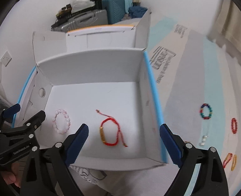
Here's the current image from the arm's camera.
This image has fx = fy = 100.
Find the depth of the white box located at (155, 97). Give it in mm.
Estimated at 141mm.
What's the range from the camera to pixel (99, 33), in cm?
36.4cm from the camera.
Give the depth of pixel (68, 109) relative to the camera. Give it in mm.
The camera is 260mm from pixel (68, 109).
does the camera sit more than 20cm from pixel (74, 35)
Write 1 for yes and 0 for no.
1
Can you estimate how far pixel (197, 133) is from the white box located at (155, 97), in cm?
Best guess: 21.7cm.
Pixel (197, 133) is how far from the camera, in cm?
Maybe 20.8cm.
